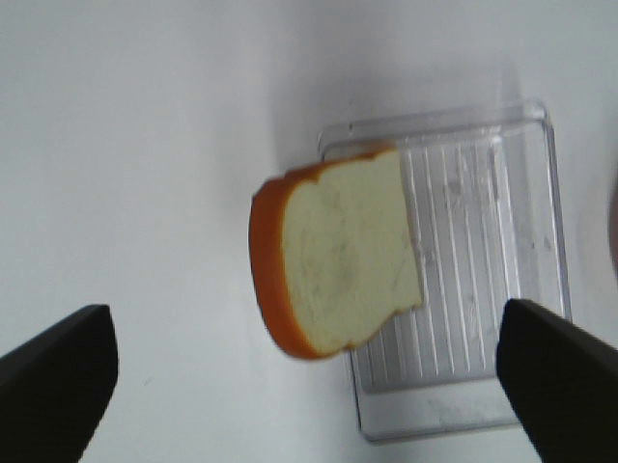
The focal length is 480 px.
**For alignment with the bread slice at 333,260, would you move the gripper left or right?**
right

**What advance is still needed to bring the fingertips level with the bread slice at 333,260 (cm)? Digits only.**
11

